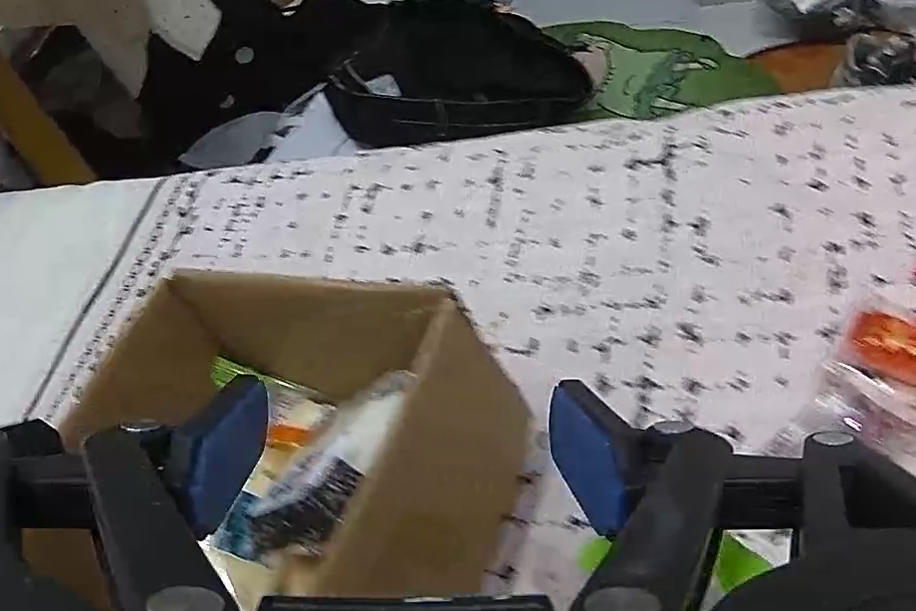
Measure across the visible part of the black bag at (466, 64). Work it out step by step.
Actual size ≈ 38.1 cm
Edges: (327, 82), (569, 51)
Apparent size = √((569 - 327)² + (82 - 51)²) = 244 px
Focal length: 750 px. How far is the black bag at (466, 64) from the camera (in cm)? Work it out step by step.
Distance from the camera = focal length × actual size / apparent size = 750 × 38.1 / 244 = 117.1 cm
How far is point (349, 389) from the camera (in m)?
0.32
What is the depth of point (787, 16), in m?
1.12
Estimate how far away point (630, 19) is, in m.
1.32
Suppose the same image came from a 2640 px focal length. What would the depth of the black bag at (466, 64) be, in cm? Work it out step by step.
Distance from the camera = focal length × actual size / apparent size = 2640 × 38.1 / 244 = 412.2 cm
